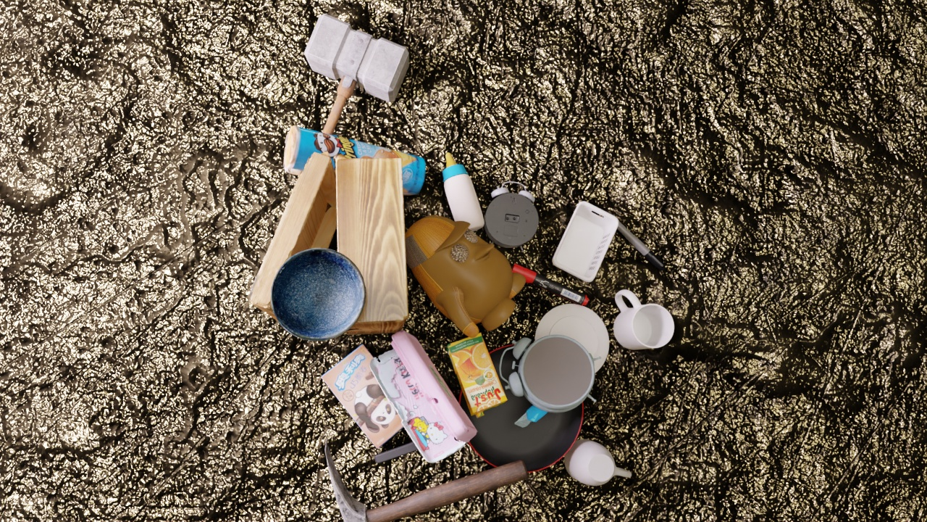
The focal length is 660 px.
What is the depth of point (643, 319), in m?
1.11
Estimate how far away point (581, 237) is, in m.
1.16
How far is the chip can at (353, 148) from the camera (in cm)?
111.2
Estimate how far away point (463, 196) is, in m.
1.14
